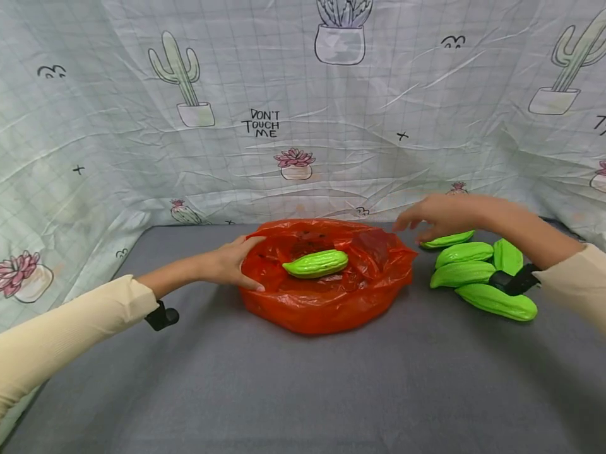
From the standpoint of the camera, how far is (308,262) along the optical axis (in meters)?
0.568

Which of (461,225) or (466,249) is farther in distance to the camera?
(466,249)

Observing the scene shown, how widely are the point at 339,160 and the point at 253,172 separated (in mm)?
183

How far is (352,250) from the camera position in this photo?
0.583 metres

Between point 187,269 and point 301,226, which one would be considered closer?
point 187,269

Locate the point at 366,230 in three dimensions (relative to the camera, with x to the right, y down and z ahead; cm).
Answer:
(12.8, 0.7, 58.3)

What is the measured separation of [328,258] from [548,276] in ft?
1.126

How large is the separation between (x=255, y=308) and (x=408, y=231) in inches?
12.24

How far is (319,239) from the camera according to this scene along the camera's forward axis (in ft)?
2.089

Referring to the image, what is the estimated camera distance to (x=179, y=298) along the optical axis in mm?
595

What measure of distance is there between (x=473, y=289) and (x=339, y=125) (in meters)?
0.407

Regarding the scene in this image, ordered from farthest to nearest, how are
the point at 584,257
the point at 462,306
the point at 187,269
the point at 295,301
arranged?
the point at 462,306 → the point at 295,301 → the point at 187,269 → the point at 584,257

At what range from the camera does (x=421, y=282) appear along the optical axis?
1.857 ft

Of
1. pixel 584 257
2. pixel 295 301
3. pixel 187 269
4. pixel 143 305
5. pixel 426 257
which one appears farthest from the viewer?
pixel 426 257

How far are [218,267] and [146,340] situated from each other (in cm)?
23.0

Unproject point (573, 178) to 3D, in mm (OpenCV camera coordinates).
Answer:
(530, -106, 554)

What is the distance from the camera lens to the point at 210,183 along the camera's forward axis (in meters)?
0.659

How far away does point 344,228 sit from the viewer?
58.5cm

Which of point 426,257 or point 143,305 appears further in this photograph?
point 426,257

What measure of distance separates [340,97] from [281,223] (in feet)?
0.876

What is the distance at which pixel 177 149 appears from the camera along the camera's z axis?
0.598 m

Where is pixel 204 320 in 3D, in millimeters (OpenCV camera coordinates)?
(-179, 190, 553)

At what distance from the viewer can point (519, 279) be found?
0.347 m
